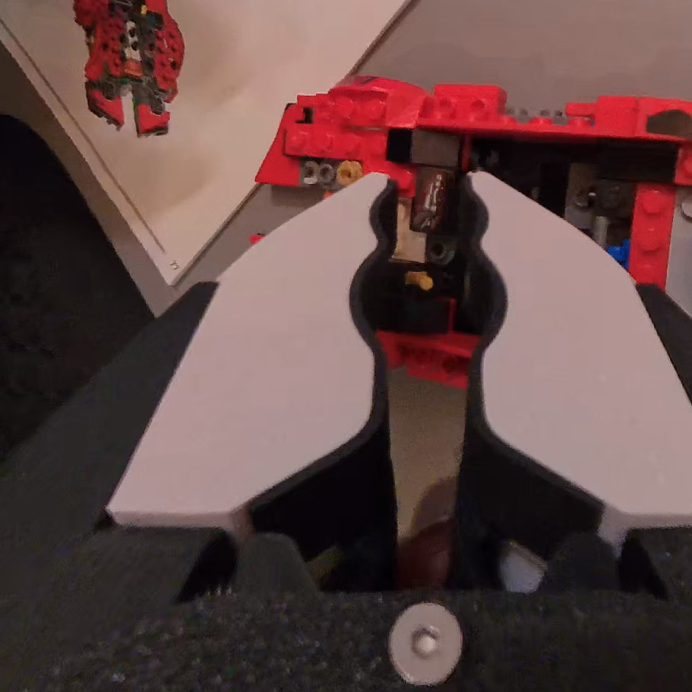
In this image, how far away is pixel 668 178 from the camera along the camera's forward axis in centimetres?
11.2

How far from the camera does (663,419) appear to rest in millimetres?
71

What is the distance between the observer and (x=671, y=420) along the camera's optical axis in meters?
0.071

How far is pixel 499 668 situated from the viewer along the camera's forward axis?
0.053m

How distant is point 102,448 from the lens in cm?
7.8

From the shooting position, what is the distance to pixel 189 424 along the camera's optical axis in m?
0.080

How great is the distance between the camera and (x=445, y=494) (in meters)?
0.174

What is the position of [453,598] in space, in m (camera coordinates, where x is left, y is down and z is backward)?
(-0.010, 0.021, -0.058)

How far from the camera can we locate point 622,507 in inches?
2.55

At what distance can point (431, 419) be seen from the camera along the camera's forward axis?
173 mm

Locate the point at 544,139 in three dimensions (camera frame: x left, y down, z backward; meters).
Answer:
(-0.045, -0.047, -0.127)
